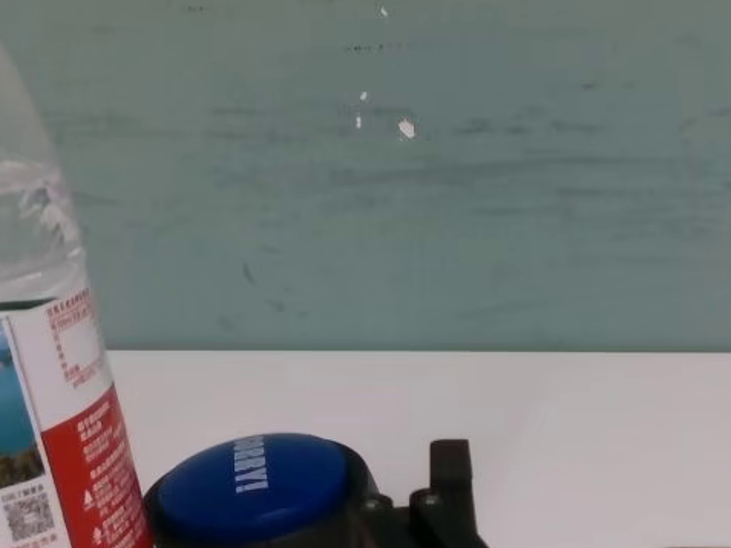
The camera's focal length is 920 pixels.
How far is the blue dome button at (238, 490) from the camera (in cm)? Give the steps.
True size ≈ 6.4 cm
Endpoints: (156, 502), (347, 475)
Size in the image = √((347 - 156)² + (502 - 475)²) = 193 px
Distance = focal length · true size / size in the image = 920 · 6.4 / 193 = 30.5 cm
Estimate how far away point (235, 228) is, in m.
0.53
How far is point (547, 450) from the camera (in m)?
0.40
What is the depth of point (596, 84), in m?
0.45
